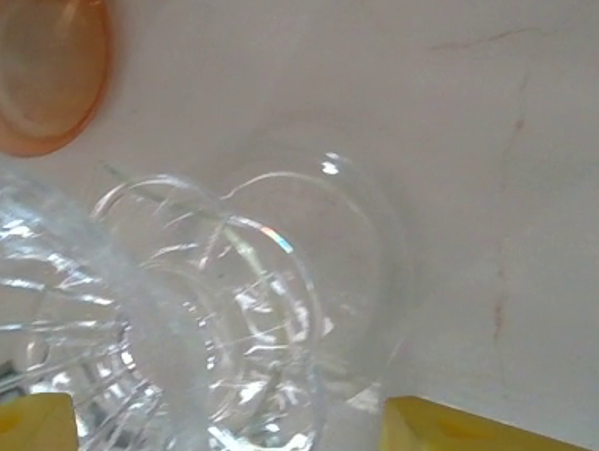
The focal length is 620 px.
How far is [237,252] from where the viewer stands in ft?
0.944

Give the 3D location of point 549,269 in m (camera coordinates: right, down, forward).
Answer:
(0.093, 0.016, 0.248)

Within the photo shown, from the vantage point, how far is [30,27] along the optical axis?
24.6cm

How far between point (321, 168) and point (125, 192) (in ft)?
0.333

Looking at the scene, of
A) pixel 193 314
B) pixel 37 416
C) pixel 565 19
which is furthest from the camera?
pixel 193 314

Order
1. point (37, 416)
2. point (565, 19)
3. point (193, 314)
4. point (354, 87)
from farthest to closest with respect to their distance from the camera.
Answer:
1. point (193, 314)
2. point (354, 87)
3. point (565, 19)
4. point (37, 416)

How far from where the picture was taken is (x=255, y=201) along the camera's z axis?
0.283 meters

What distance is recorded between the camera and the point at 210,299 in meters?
0.293

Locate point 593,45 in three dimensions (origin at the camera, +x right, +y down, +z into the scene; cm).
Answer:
(10.6, -6.5, 23.6)

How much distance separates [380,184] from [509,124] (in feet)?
0.178

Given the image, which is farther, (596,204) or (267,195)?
(267,195)

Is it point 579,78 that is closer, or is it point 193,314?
point 579,78

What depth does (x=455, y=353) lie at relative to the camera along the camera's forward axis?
26.2 cm

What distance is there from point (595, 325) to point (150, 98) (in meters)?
0.211

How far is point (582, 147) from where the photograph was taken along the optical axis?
0.790ft

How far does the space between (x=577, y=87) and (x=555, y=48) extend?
0.017 meters

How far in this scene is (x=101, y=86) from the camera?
0.961 feet

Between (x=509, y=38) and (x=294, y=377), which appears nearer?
(x=509, y=38)

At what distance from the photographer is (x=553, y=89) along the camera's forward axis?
24.2 centimetres

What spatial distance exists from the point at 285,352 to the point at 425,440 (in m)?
0.210

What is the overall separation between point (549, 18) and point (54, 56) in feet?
0.659

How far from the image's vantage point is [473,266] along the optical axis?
0.257 metres

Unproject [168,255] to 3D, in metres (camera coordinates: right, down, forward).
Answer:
(-0.064, 0.015, 0.300)
